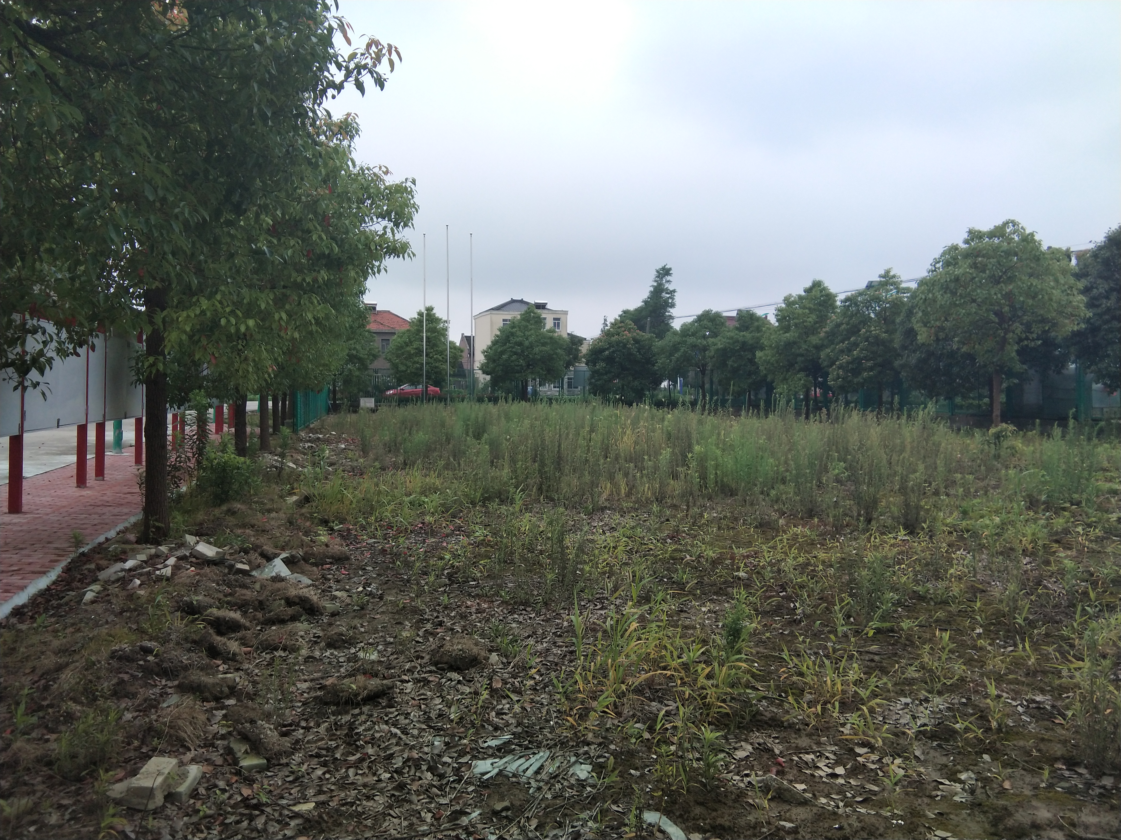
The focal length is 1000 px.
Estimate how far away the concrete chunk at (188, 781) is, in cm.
372.5
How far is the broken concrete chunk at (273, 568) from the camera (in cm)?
702.8
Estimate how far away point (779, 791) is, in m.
3.655
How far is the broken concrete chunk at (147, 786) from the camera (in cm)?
370.4
